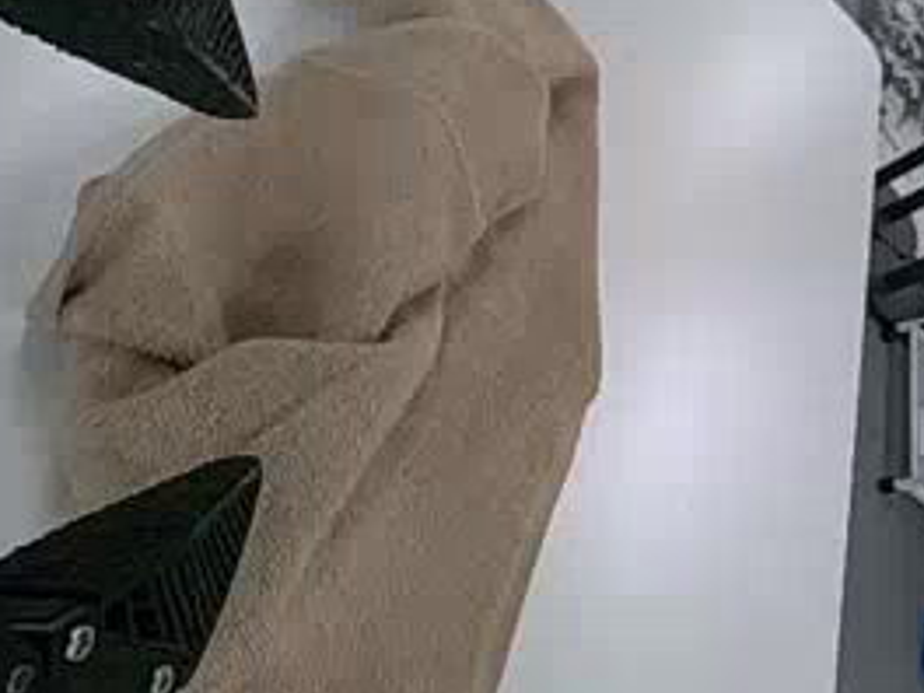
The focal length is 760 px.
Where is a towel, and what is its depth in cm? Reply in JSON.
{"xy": [355, 218], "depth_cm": 30.8}
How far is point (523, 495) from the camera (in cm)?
32.6
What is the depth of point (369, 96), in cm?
32.3
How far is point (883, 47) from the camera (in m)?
3.232
